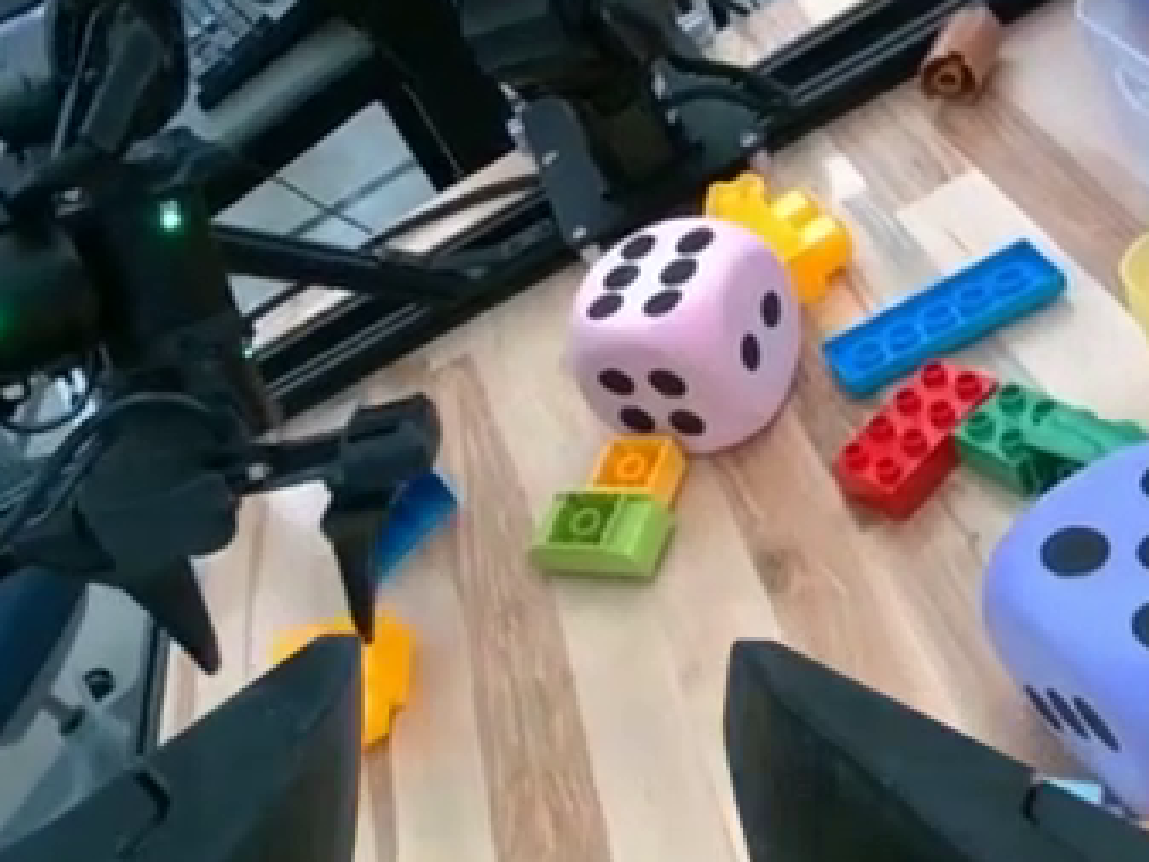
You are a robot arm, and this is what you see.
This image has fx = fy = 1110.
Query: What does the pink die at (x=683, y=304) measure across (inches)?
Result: 4.1 in
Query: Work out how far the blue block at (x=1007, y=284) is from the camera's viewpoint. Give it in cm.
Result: 46.6 cm
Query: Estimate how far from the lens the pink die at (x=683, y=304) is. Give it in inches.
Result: 18.2 in
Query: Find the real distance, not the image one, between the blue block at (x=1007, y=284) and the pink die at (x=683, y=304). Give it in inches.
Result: 5.4 in
